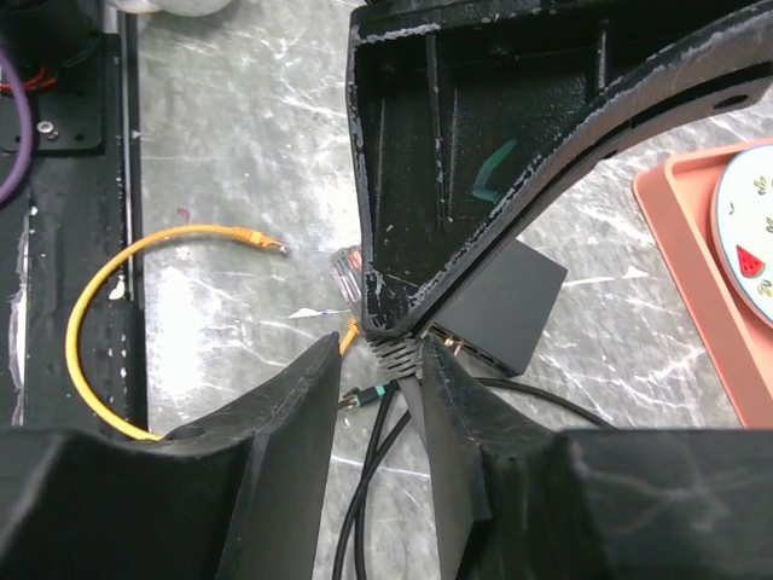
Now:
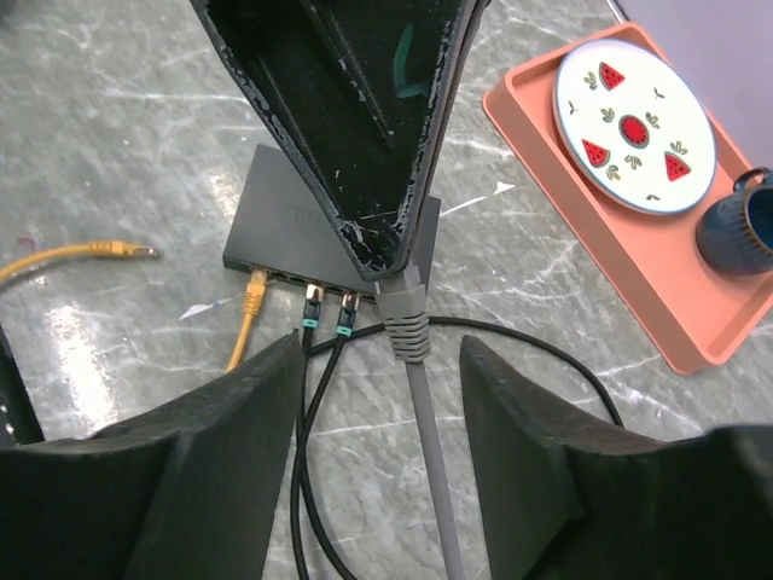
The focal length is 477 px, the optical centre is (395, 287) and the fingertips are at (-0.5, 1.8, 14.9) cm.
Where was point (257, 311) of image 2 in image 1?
[360, 330]
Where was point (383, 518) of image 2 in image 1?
[424, 577]
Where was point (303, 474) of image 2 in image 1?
[361, 505]
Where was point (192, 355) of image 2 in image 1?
[290, 354]
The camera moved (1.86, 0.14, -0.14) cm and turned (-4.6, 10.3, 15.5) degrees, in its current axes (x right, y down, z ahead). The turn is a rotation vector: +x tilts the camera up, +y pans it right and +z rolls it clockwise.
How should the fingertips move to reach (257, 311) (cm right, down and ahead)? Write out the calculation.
Same point in image 1: (360, 330)
Lens distortion: small
Corrected for the turn = (360, 330) rotated by (4.6, -10.3, -15.5) degrees = (281, 312)
Shift in x = 281 - 257 = 24 px
Pixels from centre = 281 - 395 = -114 px
Depth = (focal length * move right - pixels from centre * move ahead) / shift = (477 * 1.86 - (-114) * (-0.14)) / 24 = (887.22 - 15.96) / 24 = 871.26 / 24 = 36.3 cm
Right of the camera = (x - centre x) * depth / focal length = (257 - 395) * 36.3 / 477 = -10.5 cm
Down from the camera = (y - centre y) * depth / focal length = (311 - 287) * 36.3 / 477 = 1.8 cm
From the fingertips = (right, down, depth) - fingertips = (-10.5, 1.8, 36.3) - (-0.5, 1.8, 14.9) = (-10.0, 0.0, 21.4) cm
Between the fingers? no
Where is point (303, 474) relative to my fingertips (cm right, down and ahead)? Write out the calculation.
Same point in image 1: (361, 505)
Lens distortion: small
Corrected for the turn = (361, 505) rotated by (4.6, -10.3, -15.5) degrees = (331, 477)
Shift in x = 331 - 303 = 28 px
Pixels from centre = 331 - 395 = -64 px
Depth = (focal length * move right - pixels from centre * move ahead) / shift = (477 * 1.86 - (-64) * (-0.14)) / 28 = (887.22 - 8.96) / 28 = 878.26 / 28 = 31.4 cm
Right of the camera = (x - centre x) * depth / focal length = (303 - 395) * 31.4 / 477 = -6.1 cm
Down from the camera = (y - centre y) * depth / focal length = (474 - 287) * 31.4 / 477 = 12.3 cm
From the fingertips = (right, down, depth) - fingertips = (-6.1, 12.3, 31.4) - (-0.5, 1.8, 14.9) = (-5.6, 10.5, 16.5) cm
Between the fingers? no
